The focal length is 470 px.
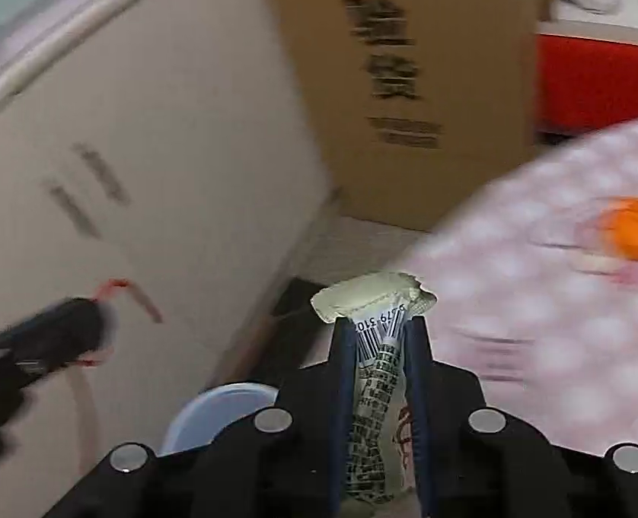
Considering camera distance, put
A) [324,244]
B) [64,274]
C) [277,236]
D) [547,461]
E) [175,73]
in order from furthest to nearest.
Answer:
[324,244] → [277,236] → [175,73] → [64,274] → [547,461]

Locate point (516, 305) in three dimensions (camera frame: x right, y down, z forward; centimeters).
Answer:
(8.0, 2.0, 18.1)

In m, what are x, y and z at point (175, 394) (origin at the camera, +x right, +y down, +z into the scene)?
(-0.287, 0.270, 0.876)

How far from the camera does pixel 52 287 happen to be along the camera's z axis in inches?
23.81

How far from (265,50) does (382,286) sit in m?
0.851

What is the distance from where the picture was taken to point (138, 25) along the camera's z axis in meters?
0.608

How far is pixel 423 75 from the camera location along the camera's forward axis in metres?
0.774

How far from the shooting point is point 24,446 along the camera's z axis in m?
0.590

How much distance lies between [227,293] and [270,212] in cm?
20.0

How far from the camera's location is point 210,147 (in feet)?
2.671

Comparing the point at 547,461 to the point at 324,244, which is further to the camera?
the point at 324,244

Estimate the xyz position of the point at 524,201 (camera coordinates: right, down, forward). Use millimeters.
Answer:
(100, -27, 212)

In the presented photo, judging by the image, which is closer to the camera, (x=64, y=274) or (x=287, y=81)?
(x=64, y=274)

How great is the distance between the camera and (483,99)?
750mm

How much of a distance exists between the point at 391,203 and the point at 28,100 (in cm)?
82.3

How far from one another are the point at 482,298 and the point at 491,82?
0.654 m

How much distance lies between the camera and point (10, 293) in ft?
1.788

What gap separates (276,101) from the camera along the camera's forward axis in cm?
93.2

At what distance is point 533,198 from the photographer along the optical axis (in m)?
0.211

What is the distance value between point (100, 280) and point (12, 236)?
0.566ft

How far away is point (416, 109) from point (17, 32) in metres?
0.717

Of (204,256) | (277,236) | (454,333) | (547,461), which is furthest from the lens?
(277,236)

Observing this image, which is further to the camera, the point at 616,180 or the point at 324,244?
the point at 324,244
